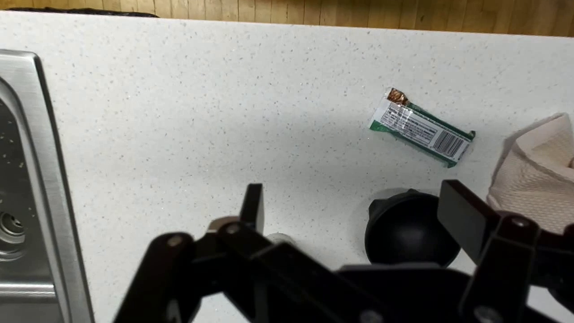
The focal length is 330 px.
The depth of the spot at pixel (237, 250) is 99 mm.
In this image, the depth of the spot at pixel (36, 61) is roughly 375 mm.
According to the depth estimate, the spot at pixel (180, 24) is 371 mm from the camera.
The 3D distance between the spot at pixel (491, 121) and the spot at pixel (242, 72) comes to 321 mm.
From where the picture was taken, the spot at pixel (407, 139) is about 404 mm away.
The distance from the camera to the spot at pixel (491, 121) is 421 mm.
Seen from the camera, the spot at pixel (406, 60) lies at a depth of 392 mm.
